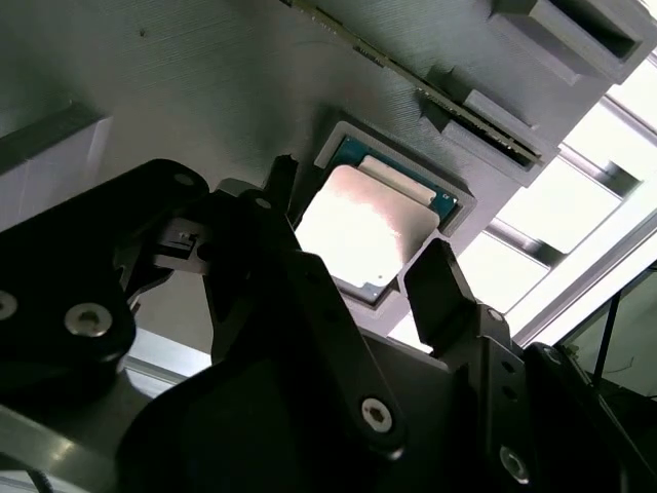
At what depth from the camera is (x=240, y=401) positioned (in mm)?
65

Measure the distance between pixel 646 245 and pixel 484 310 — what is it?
11.0 centimetres

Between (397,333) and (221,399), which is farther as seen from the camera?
(397,333)

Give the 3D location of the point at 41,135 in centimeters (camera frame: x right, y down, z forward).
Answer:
(-8.4, -3.2, 11.8)

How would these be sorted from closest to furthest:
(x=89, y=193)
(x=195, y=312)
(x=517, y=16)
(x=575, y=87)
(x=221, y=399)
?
(x=221, y=399), (x=89, y=193), (x=517, y=16), (x=575, y=87), (x=195, y=312)

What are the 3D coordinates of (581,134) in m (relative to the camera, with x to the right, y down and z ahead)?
(0.094, -0.041, 0.149)

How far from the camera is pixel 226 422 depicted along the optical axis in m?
0.060

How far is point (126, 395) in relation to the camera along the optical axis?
63 millimetres

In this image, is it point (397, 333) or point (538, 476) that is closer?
point (538, 476)

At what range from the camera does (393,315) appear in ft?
0.615

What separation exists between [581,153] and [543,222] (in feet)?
0.100

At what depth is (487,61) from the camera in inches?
5.09

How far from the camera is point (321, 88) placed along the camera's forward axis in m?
0.134

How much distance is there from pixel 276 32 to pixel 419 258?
91mm

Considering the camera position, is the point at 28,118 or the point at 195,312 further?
the point at 195,312

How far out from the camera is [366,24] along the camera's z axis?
12.4 centimetres

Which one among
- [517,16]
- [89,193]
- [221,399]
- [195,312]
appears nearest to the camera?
[221,399]

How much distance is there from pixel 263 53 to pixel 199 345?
137mm

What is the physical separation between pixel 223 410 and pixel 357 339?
28mm

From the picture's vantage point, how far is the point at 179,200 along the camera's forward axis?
9.6 centimetres

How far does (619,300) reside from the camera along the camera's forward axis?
1086 mm

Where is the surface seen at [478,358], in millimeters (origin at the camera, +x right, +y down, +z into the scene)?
(35, 26, 94)

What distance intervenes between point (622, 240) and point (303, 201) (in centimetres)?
13.9
